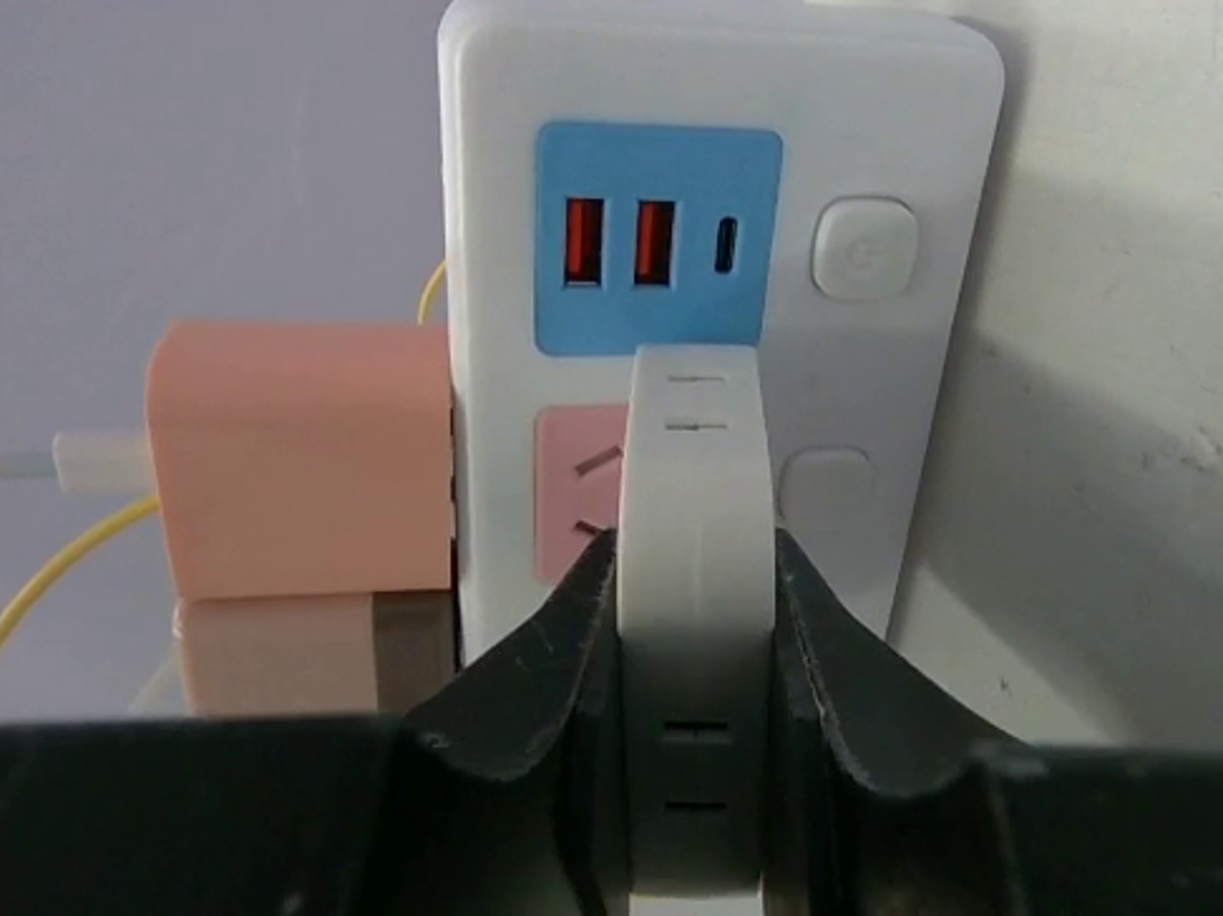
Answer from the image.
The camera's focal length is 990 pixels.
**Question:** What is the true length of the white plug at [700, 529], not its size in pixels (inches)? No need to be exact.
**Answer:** 3 inches.

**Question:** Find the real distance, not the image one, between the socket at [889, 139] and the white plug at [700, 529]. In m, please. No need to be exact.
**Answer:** 0.07 meters.

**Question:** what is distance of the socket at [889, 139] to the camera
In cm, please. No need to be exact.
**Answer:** 14 centimeters.

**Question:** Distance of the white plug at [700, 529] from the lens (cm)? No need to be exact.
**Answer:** 11 centimeters.

